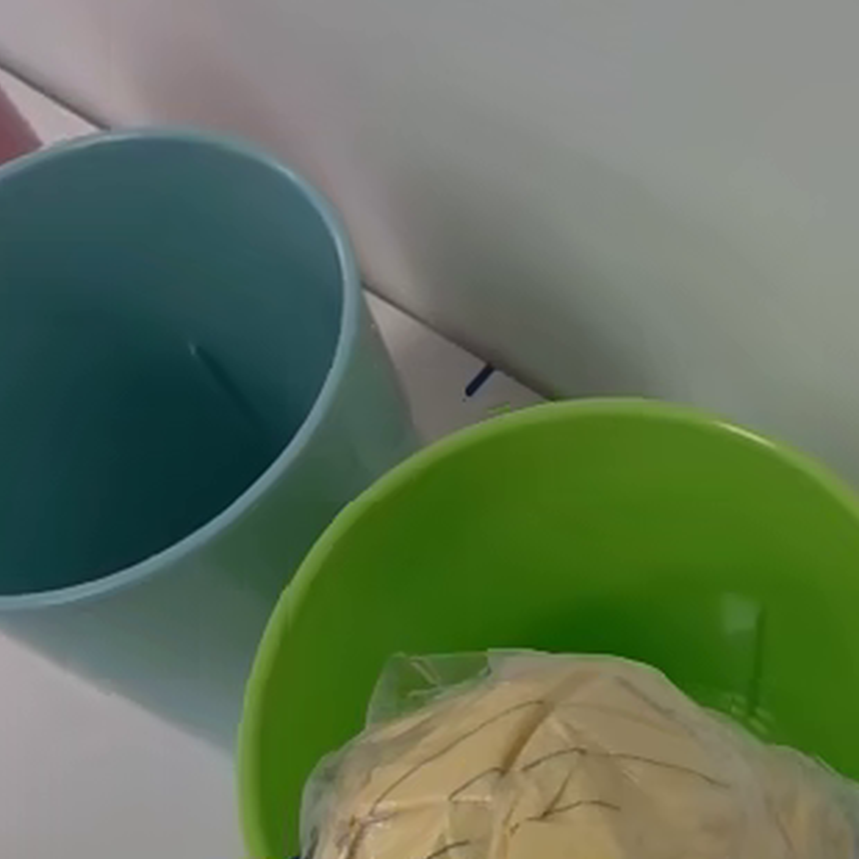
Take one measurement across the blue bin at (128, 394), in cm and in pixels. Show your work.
Physical span ≈ 16.8 cm
Opposite edges: (20, 641), (262, 152)
Span in pixels = sqrt((262 - 20)^2 + (641 - 152)^2) = 546 px
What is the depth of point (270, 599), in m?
0.322
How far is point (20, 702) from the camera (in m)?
0.502
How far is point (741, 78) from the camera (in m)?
0.317
